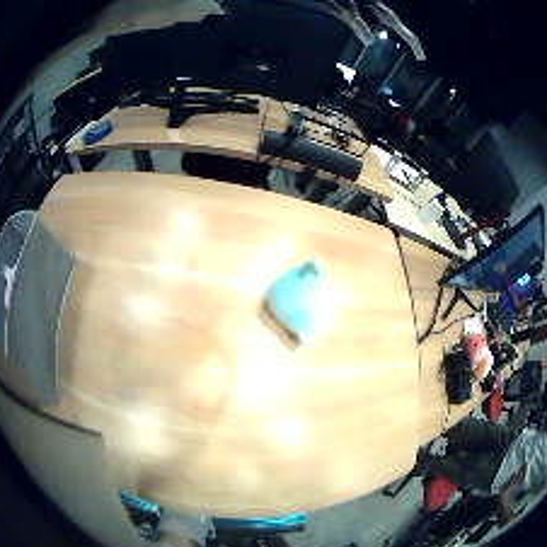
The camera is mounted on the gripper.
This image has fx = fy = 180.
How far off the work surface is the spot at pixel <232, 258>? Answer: 0.0 cm
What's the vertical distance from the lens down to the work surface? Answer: 33.1 cm
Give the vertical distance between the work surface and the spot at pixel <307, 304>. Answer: 8.7 cm
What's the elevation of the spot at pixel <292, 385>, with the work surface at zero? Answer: 0.0 cm
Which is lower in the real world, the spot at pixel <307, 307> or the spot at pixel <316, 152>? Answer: the spot at pixel <307, 307>
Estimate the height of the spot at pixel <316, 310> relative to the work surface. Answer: 8.6 cm
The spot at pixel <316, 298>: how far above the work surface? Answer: 9.0 cm
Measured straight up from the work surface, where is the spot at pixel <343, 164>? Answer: 10.9 cm
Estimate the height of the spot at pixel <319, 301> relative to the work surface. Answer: 8.9 cm
